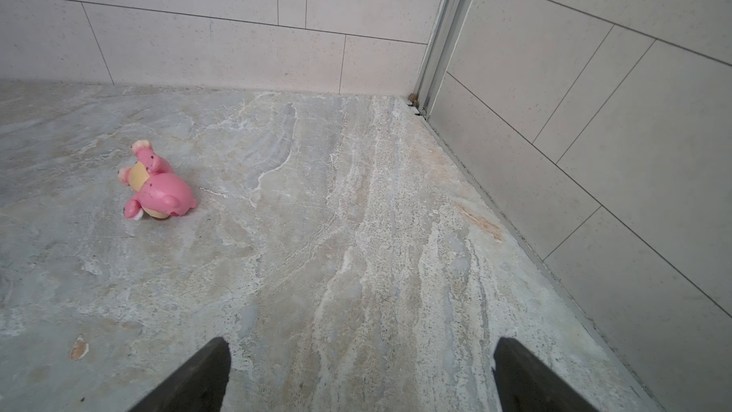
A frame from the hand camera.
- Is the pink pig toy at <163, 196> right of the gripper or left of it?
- That's left.
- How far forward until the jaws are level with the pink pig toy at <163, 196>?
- Still 11.4 centimeters.
